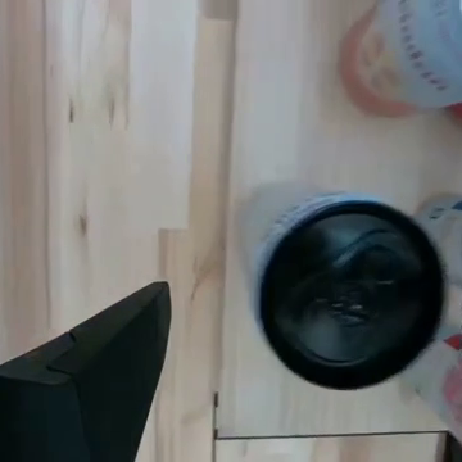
Input: Give the sideways, vertical and forward/back distances from the fingertips to the tall white can near (435, 53). I need it in mm. Answer in a sentence.
Output: The gripper-frame move from the fingertips to the tall white can near (435, 53) is 48 mm right, 66 mm up and 79 mm forward.
Input: State the distance between the gripper fingertips and the black-topped can near (342, 256). I need it in mm. Answer in a sentence.
Output: The straight-line distance between the gripper tips and the black-topped can near (342, 256) is 18 mm.
